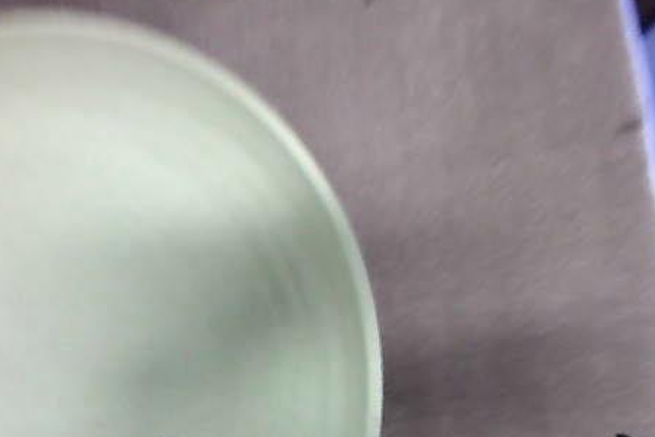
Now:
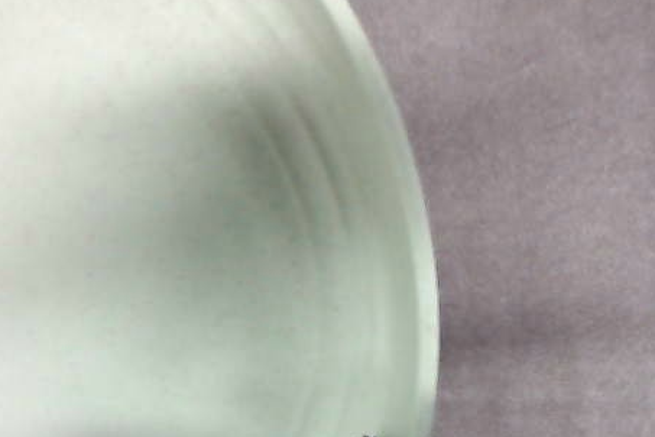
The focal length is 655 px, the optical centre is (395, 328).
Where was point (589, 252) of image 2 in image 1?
[555, 318]
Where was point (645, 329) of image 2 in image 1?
[606, 384]
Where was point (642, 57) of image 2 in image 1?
[594, 159]
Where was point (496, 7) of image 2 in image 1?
[474, 118]
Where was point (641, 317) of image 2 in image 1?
[602, 374]
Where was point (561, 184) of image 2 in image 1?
[530, 260]
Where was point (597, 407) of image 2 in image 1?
out of view
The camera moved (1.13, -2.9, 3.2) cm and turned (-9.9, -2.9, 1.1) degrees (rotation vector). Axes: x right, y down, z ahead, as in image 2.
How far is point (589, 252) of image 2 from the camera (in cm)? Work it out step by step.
Same point in image 1: (555, 318)
Lens distortion: small
With the camera's turn undone = (555, 318) rotated by (9.9, 2.9, -1.1) degrees = (593, 199)
Disparity in y = 199 − 252 = -53 px
Pixels from centre = 199 − 328 = -129 px
Depth = (focal length × move down − pixels from centre × move ahead) ÷ disparity = (655 × (-2.9) − (-129) × 3.2) ÷ (-53) = (-1899.5 − (-412.8)) ÷ (-53) = -1486.7 ÷ (-53) = 28.1 cm
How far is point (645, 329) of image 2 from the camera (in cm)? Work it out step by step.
Same point in image 1: (606, 384)
Lens distortion: small
With the camera's turn undone = (606, 384) rotated by (9.9, 2.9, -1.1) degrees = (643, 266)
Disparity in y = 266 − 329 = -63 px
Pixels from centre = 266 − 328 = -62 px
Depth = (focal length × move down − pixels from centre × move ahead) ÷ disparity = (655 × (-2.9) − (-62) × 3.2) ÷ (-63) = (-1899.5 − (-198.4)) ÷ (-63) = -1701.1 ÷ (-63) = 27.0 cm
